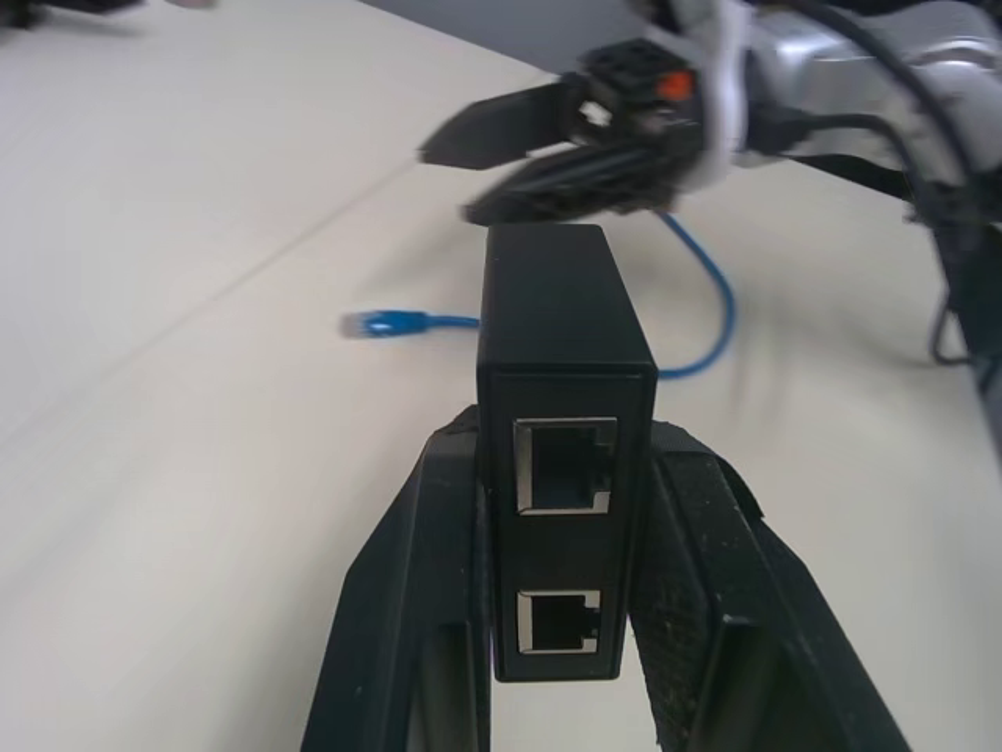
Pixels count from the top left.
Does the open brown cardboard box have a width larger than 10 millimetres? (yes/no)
no open brown cardboard box in this image
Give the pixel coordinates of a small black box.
x=564, y=423
